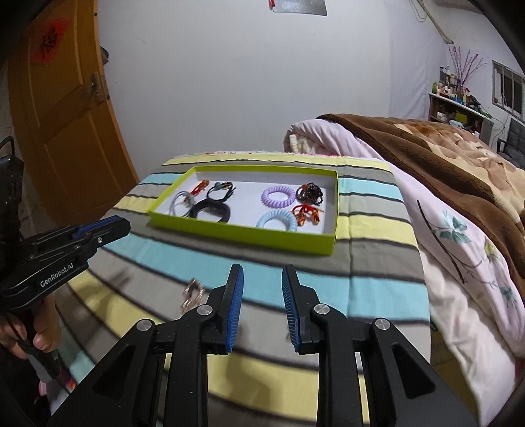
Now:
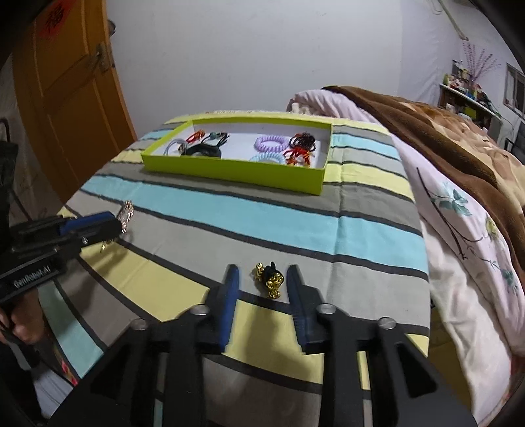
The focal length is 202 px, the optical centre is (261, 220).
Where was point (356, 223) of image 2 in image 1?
[365, 283]
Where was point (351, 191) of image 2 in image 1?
[360, 248]
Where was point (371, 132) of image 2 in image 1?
[373, 170]
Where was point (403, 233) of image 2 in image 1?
[408, 285]
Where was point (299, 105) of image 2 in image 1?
[297, 137]
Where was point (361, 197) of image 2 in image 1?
[369, 254]
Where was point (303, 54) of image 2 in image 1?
[295, 78]
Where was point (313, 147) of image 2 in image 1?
[320, 199]
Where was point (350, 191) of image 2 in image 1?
[359, 249]
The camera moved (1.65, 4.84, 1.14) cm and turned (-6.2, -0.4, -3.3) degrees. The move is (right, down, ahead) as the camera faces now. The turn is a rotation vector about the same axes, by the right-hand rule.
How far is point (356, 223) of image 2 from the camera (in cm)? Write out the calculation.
Match in image 1: (365, 283)
Lens distortion: too large to triangulate
Estimated depth: about 17.7 cm
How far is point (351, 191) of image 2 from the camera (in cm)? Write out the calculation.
Match in image 1: (360, 248)
Lens distortion: too large to triangulate
Estimated depth: about 20.7 cm
